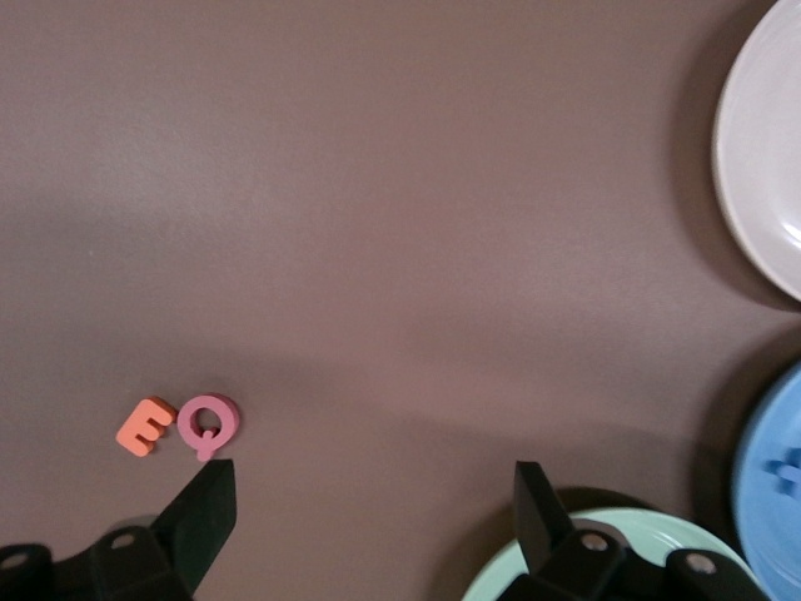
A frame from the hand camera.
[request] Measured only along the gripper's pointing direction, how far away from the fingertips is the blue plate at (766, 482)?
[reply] Roughly 12.8 cm.
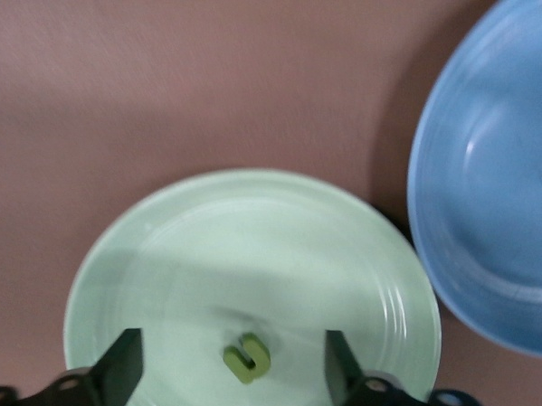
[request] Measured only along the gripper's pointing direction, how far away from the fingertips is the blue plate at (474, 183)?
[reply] Roughly 2.8 cm.
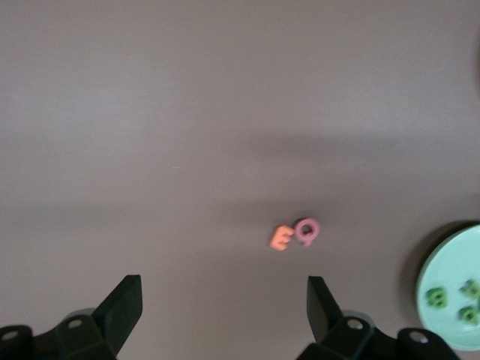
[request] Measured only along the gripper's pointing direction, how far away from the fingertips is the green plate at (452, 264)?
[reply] Roughly 26.1 cm.
